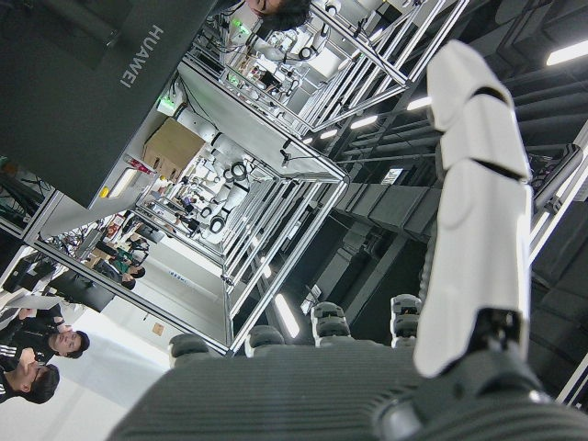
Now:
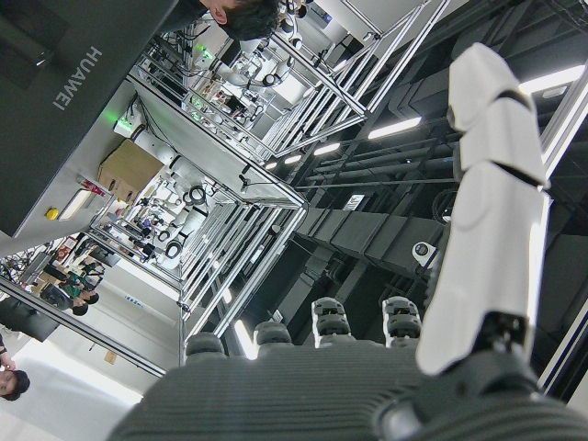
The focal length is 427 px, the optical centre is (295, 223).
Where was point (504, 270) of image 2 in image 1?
moved
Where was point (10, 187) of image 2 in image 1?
[84, 162]
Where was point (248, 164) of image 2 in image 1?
[289, 139]
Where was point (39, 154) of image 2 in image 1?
[109, 130]
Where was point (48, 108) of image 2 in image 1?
[115, 86]
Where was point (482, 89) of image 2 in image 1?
moved
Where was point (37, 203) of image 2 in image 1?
[108, 176]
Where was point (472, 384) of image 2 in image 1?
on the gripper
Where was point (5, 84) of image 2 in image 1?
[76, 64]
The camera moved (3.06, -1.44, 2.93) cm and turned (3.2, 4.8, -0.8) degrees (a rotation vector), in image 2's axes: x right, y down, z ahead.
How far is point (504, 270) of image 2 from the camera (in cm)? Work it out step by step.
In image 1: it moved, so can't triangulate
Depth ≈ 8.4 cm
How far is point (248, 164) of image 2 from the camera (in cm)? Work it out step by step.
In image 1: (289, 139)
Lens distortion: small
Without the rotation = (289, 139) rotated by (-3.2, -4.8, 0.8) degrees = (254, 163)
Parallax in x = 254 - 248 = 6 px, too small to triangulate
Depth ≈ 224.0 cm
